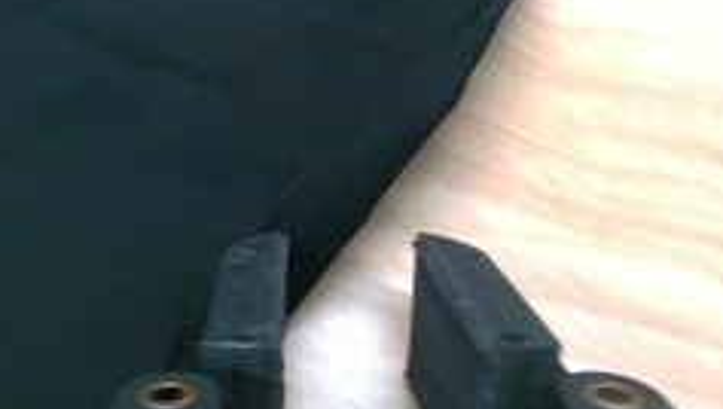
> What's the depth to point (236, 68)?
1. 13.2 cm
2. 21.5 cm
1
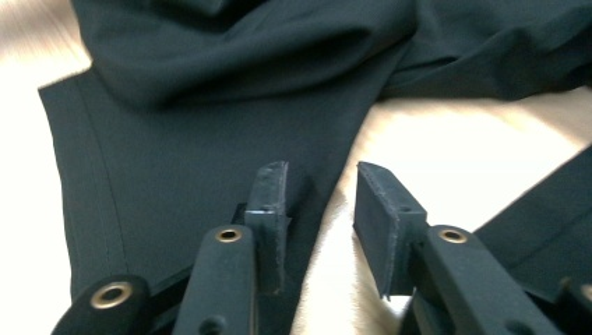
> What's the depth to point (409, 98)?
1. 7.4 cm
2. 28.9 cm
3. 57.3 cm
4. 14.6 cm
4
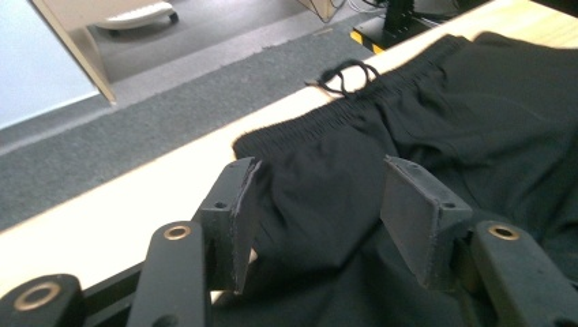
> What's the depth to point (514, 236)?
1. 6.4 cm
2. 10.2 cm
1
